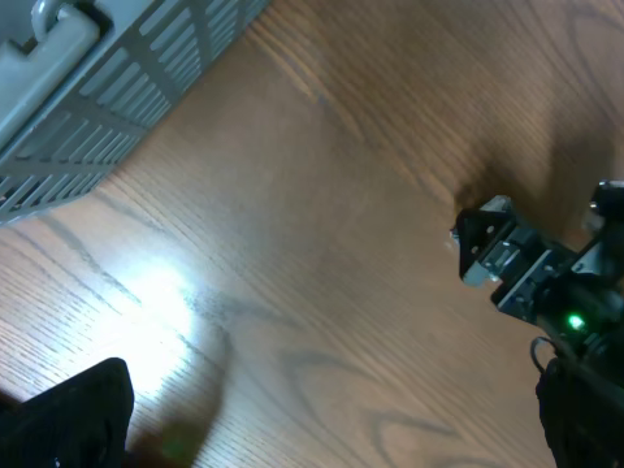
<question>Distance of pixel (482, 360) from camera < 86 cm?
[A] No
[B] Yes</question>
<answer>B</answer>
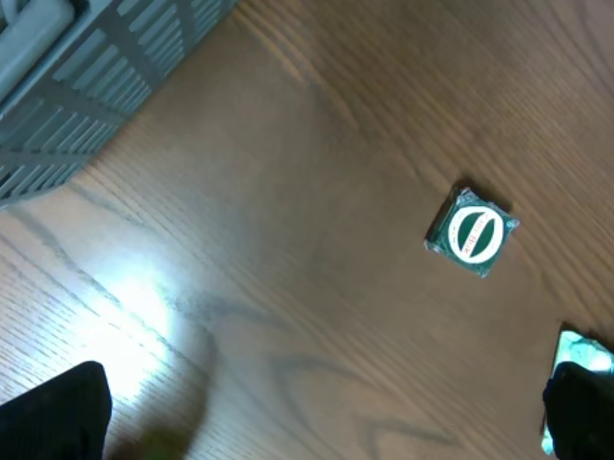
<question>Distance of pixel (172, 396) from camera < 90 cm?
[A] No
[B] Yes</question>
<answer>B</answer>
